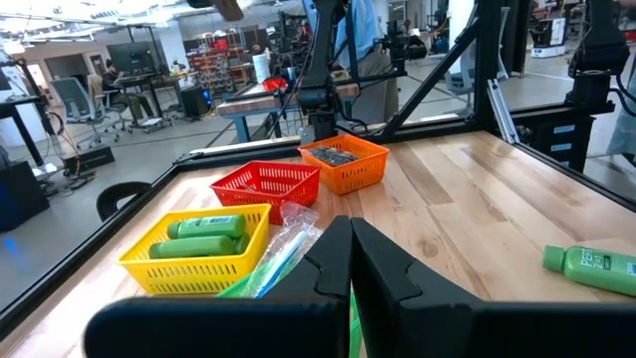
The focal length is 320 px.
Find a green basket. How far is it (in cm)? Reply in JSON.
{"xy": [241, 282], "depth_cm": 27.8}
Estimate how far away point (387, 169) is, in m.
0.605
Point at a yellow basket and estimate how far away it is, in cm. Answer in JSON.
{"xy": [193, 274], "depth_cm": 34.5}
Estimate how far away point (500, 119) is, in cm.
65.5
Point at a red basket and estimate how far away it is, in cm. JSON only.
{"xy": [281, 182], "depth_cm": 56.4}
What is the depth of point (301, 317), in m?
0.034
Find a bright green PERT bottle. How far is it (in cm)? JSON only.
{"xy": [601, 268], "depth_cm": 27.7}
